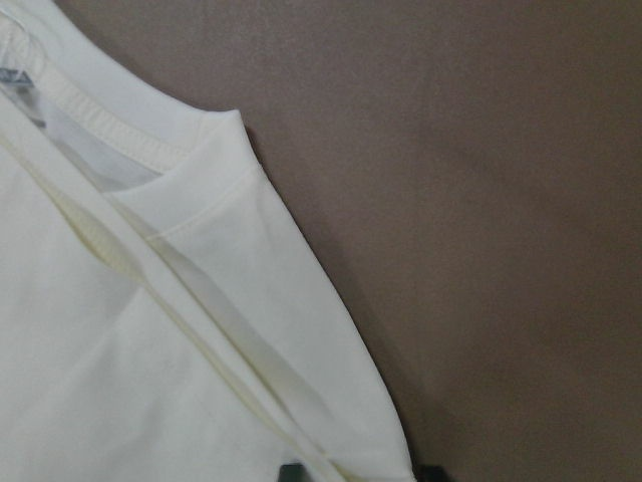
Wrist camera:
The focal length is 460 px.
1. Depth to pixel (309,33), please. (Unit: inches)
6.7 inches
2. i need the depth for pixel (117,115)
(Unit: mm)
181 millimeters
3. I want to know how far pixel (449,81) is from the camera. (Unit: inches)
6.4 inches
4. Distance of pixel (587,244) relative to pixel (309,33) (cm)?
12.1 centimeters
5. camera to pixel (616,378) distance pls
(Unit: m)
0.146 meters
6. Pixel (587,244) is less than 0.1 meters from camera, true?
no
